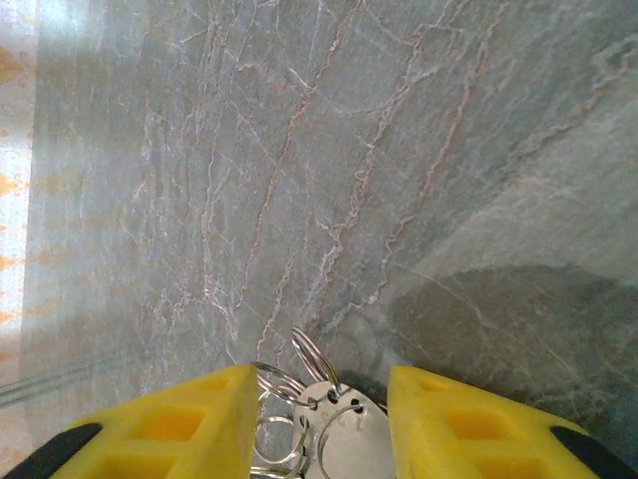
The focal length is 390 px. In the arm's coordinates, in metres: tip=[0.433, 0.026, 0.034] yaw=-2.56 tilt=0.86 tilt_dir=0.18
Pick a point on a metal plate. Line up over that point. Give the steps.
Metal plate: at (357, 449)
Where the gripper would land: (364, 363)
Gap right in the picture ≈ -0.002 m
Gap up in the picture ≈ -0.027 m
Picture right, in the arm's axes = (cos(yaw), sin(yaw)) = (cos(-2.56), sin(-2.56)) = (-0.836, -0.549)
Picture up, in the arm's axes = (-sin(yaw), cos(yaw)) = (0.549, -0.836)
Move = gap right × picture right + gap up × picture up = -0.002 × (-0.836, -0.549) + (-0.027) × (0.549, -0.836) = (-0.013, 0.024) m
New position = tip + move = (0.433, 0.026) + (-0.013, 0.024) = (0.420, 0.050) m
Length of the move = √((-0.013)² + 0.024²) = 0.027 m
Lined up already (within 0.02 m)? 0.027 ≥ 0.02, so no
